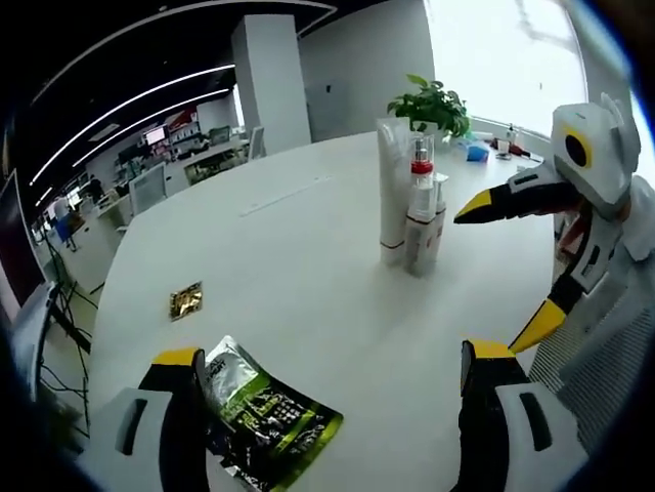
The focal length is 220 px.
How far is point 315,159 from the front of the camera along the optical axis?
80.7cm

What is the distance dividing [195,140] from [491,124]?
5656 mm

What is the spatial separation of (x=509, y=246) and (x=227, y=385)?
1.490ft

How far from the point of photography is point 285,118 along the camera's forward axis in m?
2.524

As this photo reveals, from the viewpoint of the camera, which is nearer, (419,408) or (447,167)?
(419,408)

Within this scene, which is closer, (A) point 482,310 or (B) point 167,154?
(A) point 482,310

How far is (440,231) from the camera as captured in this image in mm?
255

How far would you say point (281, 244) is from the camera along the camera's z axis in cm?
36.2

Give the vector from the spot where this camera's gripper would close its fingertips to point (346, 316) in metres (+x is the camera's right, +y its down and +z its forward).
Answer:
(0.019, 0.028, 0.111)

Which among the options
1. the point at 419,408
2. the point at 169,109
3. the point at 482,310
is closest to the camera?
the point at 419,408

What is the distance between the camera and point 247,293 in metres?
0.278

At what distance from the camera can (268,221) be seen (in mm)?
433

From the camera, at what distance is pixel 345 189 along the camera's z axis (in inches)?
20.59

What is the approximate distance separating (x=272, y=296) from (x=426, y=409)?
0.727ft

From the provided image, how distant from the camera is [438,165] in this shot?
0.635 m

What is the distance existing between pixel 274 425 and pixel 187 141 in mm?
5676

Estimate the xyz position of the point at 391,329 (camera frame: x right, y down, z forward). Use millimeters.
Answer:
(63, 88, 213)

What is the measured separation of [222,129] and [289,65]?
5.380 ft

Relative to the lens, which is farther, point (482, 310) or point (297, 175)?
point (297, 175)

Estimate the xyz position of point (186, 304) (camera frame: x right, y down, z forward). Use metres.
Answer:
(-0.217, 0.087, 0.264)

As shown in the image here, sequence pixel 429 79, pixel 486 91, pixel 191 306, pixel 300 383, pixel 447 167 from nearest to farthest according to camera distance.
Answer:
1. pixel 300 383
2. pixel 191 306
3. pixel 447 167
4. pixel 486 91
5. pixel 429 79

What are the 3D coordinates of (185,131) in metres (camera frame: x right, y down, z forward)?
(-3.423, -2.686, 3.711)

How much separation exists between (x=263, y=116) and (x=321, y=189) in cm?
251.2

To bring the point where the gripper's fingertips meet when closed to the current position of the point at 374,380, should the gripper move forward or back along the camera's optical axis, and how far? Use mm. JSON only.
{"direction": "forward", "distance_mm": 46}

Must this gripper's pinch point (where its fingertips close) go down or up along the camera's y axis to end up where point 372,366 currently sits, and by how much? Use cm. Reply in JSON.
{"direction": "down", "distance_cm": 6.4}

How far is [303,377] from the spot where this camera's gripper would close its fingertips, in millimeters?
97

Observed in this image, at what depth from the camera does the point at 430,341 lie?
0.634 feet
